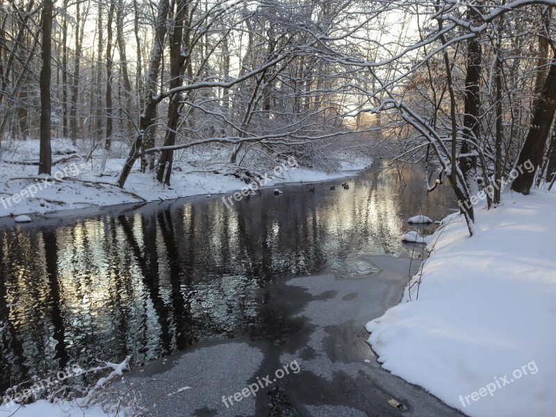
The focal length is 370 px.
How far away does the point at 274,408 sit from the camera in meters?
4.31

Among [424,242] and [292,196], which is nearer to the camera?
[424,242]

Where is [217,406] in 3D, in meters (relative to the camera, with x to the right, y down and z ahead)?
(-0.72, 2.34, 4.34)

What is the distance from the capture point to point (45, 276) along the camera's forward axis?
337 inches

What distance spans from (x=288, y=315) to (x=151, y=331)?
2.43 meters

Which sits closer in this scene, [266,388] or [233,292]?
[266,388]

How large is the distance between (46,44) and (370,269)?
1620cm

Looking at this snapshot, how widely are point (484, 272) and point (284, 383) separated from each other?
150 inches

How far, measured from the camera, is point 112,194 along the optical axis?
61.7 ft

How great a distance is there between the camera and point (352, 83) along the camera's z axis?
780 cm

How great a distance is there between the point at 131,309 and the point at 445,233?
8196mm

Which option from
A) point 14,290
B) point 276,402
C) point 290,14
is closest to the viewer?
point 276,402

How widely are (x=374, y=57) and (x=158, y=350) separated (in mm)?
7436

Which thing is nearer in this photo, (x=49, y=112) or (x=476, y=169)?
(x=476, y=169)

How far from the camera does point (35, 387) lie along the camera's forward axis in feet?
15.0

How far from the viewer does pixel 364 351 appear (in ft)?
18.4

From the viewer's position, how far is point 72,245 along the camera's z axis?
440 inches

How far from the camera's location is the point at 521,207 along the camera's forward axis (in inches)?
327

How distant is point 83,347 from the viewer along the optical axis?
5594mm

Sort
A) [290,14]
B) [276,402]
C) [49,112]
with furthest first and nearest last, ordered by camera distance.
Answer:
1. [49,112]
2. [290,14]
3. [276,402]

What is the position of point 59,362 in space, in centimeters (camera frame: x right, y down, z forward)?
(-309, 218, 520)

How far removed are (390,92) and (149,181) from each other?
16787 millimetres

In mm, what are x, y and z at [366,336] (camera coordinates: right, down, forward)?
(1459, 2100, 6051)
